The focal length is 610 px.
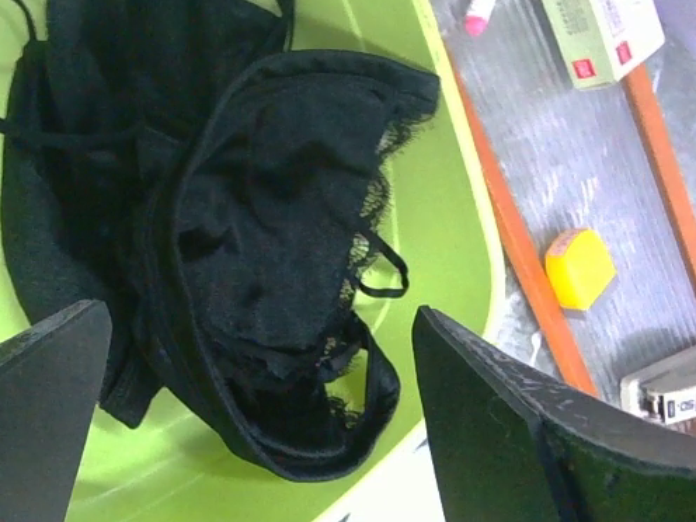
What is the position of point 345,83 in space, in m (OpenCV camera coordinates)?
(-0.001, -0.074, 0.253)

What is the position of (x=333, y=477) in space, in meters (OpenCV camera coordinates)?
(-0.007, 0.093, 0.262)

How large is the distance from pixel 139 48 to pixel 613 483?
226 millimetres

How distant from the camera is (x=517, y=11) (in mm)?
407

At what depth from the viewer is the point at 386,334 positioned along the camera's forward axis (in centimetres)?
34.1

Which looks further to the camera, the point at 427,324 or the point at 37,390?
the point at 427,324

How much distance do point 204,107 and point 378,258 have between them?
132 mm

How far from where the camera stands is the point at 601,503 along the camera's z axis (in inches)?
2.62

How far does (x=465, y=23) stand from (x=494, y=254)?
0.153m

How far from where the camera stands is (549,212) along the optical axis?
1.461 ft

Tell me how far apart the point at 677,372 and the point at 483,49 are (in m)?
0.293

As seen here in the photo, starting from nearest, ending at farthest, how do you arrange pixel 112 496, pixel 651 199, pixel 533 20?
pixel 112 496, pixel 533 20, pixel 651 199

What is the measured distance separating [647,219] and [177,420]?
410mm

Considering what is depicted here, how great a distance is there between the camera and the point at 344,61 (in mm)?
248

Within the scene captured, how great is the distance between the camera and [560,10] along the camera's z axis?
39.9 centimetres

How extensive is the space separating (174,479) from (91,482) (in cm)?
3.9

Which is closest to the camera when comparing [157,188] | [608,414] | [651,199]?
[608,414]

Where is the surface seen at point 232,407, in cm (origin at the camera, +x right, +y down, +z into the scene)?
(-4.3, 5.3, 21.9)

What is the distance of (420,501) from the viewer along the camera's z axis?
39.9 cm

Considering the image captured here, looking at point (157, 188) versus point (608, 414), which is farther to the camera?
point (157, 188)

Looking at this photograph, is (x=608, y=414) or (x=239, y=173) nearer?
(x=608, y=414)

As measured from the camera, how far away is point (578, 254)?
1.366ft

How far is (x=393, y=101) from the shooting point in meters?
0.268
